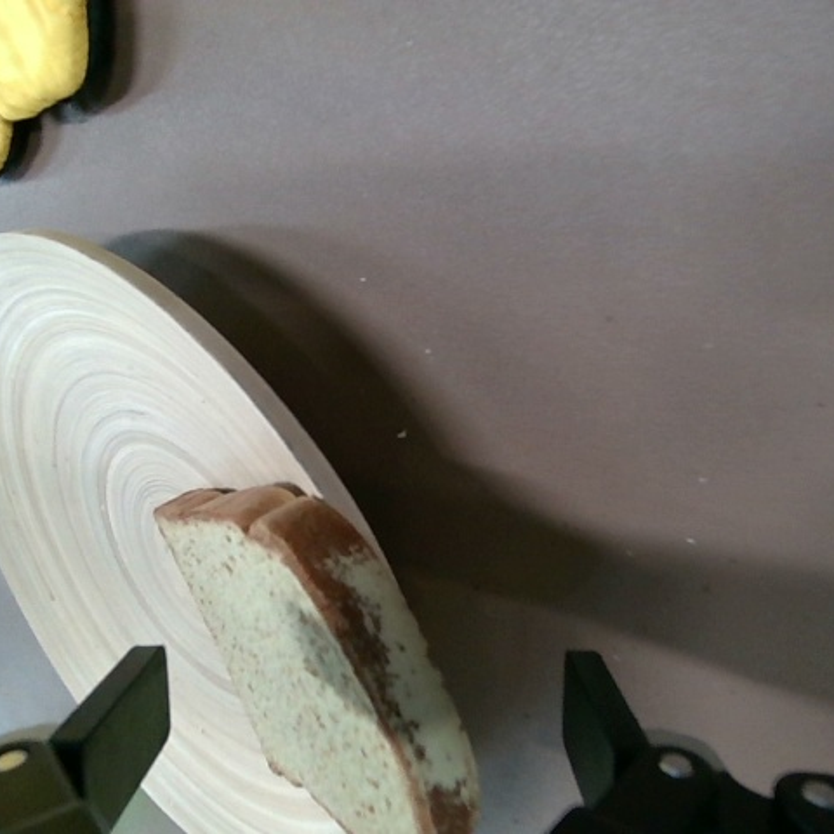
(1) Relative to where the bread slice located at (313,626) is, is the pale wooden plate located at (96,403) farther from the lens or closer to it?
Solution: Farther
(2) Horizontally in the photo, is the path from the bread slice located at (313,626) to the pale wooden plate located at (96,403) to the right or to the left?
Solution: Left
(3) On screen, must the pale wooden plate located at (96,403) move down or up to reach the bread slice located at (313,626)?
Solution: Down
